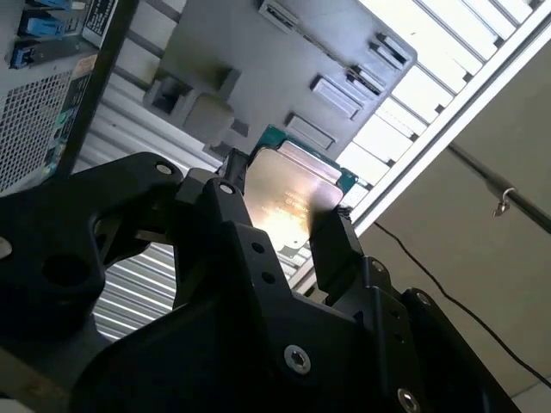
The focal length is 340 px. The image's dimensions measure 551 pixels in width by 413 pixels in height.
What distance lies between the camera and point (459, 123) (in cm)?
38.5

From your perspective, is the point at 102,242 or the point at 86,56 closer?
the point at 102,242

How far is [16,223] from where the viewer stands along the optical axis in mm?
64

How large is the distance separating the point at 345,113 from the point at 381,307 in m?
0.307

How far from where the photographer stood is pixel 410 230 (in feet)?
4.805

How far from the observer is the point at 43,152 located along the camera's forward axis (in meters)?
0.330

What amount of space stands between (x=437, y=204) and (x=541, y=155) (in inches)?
16.16

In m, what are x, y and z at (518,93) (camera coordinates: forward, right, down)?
(1.173, 0.849, -0.392)

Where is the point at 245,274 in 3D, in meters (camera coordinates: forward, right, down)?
(0.076, -0.006, 0.015)

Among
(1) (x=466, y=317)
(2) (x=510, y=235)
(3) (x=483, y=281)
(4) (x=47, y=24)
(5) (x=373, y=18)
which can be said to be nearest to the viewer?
(4) (x=47, y=24)

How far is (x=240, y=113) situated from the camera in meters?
0.371

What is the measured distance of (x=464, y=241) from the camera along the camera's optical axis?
149.3 cm

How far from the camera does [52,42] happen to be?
0.255 m

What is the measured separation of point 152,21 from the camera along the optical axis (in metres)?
0.329

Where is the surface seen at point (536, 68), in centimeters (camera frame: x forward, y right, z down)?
(113.3, 88.0, -46.3)

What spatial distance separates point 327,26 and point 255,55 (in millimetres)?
76

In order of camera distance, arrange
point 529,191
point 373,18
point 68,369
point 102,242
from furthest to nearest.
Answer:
1. point 529,191
2. point 373,18
3. point 102,242
4. point 68,369

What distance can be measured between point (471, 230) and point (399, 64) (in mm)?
1373

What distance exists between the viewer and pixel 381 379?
0.225 ft

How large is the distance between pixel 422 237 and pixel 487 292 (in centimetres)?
53.2

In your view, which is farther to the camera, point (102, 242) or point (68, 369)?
point (102, 242)

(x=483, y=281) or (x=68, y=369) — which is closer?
(x=68, y=369)

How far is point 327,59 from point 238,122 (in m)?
0.113
